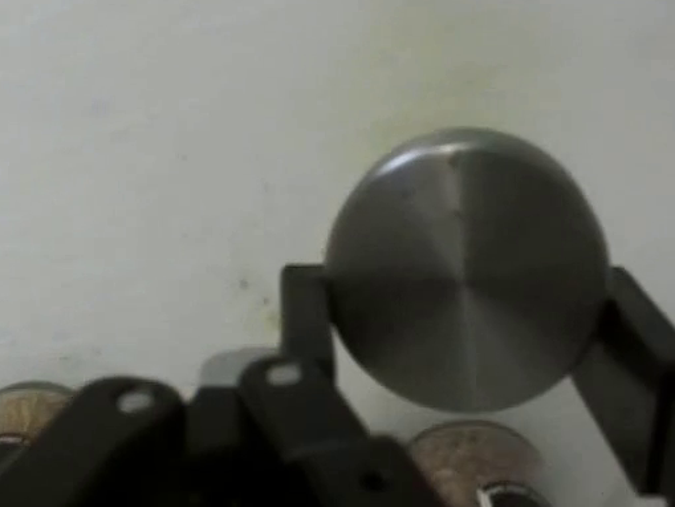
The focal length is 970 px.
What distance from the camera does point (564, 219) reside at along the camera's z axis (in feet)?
0.48

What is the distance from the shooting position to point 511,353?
0.15m

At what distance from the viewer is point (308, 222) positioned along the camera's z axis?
24.1cm

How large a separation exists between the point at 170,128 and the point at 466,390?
0.11 meters

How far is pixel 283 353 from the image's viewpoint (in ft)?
0.43

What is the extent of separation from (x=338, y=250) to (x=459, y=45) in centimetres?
9.0

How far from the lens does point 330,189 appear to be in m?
0.24

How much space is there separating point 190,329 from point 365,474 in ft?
0.52

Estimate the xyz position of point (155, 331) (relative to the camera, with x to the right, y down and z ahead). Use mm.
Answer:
(-48, 20, 253)

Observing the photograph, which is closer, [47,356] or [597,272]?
[597,272]

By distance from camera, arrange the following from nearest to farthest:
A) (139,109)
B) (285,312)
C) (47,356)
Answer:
1. (285,312)
2. (139,109)
3. (47,356)

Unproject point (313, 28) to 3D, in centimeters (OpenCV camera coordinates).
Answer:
(-0.6, -5.2, 22.3)

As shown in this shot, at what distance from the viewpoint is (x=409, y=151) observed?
149mm

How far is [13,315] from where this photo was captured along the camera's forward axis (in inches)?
9.88

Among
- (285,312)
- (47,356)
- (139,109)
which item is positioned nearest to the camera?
(285,312)

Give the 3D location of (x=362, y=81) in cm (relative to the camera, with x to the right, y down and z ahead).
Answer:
(0.6, -4.0, 22.8)

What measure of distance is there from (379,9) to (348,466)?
0.475 ft

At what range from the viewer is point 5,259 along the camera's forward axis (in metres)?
0.24

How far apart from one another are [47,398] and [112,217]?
5.3 cm

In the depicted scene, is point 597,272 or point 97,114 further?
point 97,114

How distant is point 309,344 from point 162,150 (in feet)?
0.37

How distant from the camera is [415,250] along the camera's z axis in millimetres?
149

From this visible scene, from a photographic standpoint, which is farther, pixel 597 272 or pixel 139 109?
pixel 139 109
